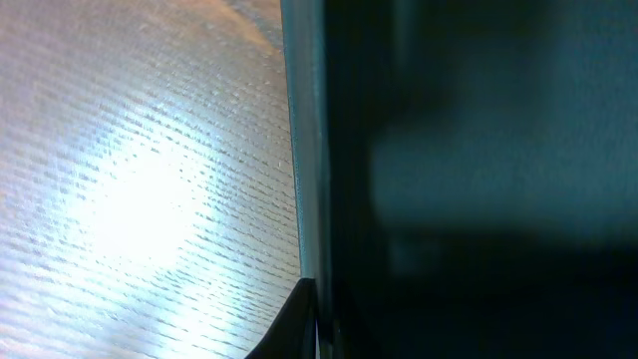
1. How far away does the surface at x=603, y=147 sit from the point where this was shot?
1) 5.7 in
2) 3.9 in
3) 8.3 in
1
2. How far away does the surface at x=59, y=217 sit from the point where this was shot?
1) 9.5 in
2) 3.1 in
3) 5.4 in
3
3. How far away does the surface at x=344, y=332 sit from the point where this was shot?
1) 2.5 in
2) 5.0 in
1
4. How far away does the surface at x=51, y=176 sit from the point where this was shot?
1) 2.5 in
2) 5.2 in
2
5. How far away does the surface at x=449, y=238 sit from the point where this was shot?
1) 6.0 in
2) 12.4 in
1
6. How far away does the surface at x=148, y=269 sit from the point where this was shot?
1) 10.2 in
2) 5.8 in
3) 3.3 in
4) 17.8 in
2
